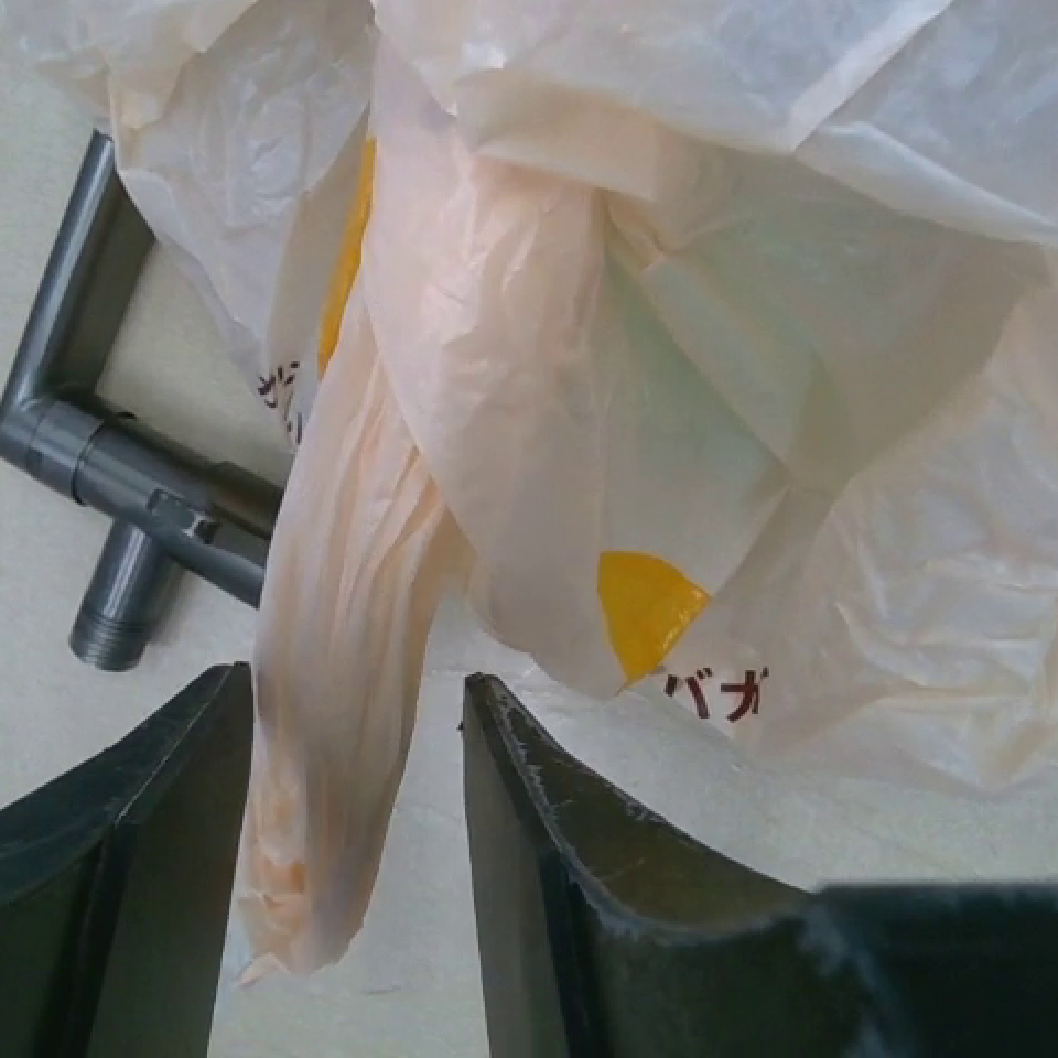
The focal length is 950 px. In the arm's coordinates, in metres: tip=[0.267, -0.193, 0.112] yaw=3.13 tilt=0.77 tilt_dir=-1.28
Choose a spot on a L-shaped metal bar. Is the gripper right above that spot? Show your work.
L-shaped metal bar: pixel (192, 508)
Going straight down, the gripper lands at: (354, 692)
Gap right in the picture: about -0.065 m
Gap up in the picture: about 0.022 m
Picture right, in the arm's axes = (cos(yaw), sin(yaw)) = (cos(3.13), sin(3.13)) = (-1.000, 0.012)
Picture up, in the arm's axes = (-sin(yaw), cos(yaw)) = (-0.012, -1.000)
Move = gap right * picture right + gap up * picture up = -0.065 * (-1.000, 0.012) + 0.022 * (-0.012, -1.000) = (0.065, -0.023) m
Target = tip + move = (0.267, -0.193) + (0.065, -0.023) = (0.332, -0.216) m
Distance to move = sqrt(0.065^2 + (-0.023)^2) = 0.069 m
Lined up (within 0.02 m)? 0.069 >= 0.02, so no
